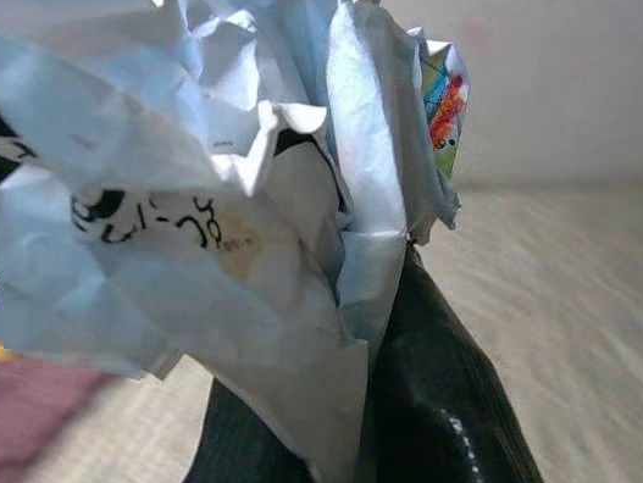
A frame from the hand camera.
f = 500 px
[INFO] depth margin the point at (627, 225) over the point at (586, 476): 469 mm
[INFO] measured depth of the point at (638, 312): 746 mm
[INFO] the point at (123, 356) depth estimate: 66 mm
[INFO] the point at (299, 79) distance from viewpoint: 76 mm
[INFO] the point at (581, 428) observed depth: 569 mm
